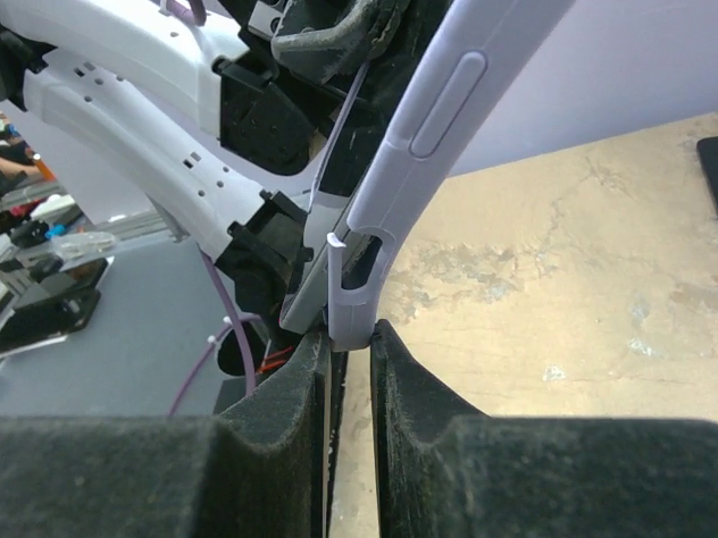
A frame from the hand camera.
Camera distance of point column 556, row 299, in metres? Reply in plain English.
The camera is separated from point column 556, row 299 by 0.447 m.

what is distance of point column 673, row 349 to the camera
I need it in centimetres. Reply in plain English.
Point column 673, row 349 lies at roughly 37.1 cm from the camera.

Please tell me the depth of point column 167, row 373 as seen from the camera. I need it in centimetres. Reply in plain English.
Seen from the camera, point column 167, row 373 lies at a depth of 53.7 cm.

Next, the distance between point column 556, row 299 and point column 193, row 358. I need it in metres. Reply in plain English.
The 3D distance between point column 556, row 299 and point column 193, row 358 comes to 0.380 m.

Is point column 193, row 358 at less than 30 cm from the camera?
No.

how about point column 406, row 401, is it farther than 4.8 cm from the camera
Yes.

